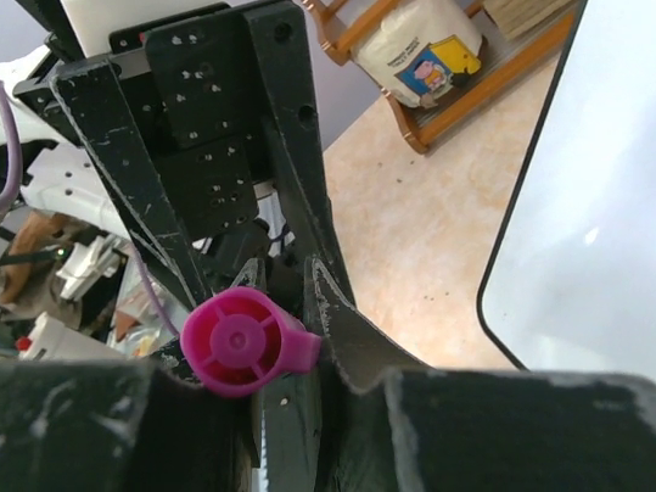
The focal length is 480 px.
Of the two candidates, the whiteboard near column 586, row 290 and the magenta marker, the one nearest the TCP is the magenta marker.
